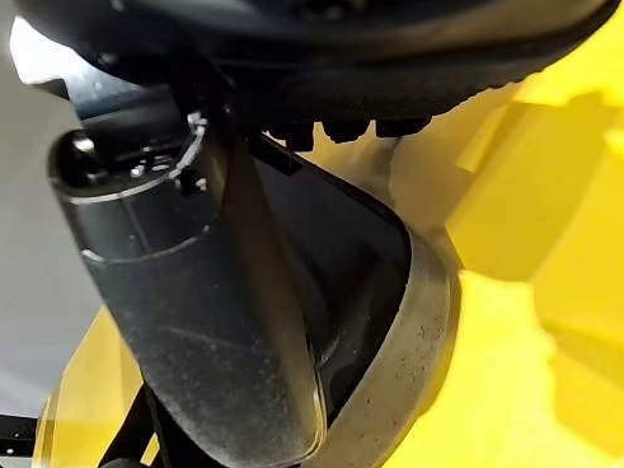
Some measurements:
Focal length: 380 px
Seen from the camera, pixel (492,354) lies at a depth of 13.2 centimeters.
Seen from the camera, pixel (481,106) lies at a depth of 16.6 centimeters.
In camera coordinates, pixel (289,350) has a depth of 6.9 centimeters.
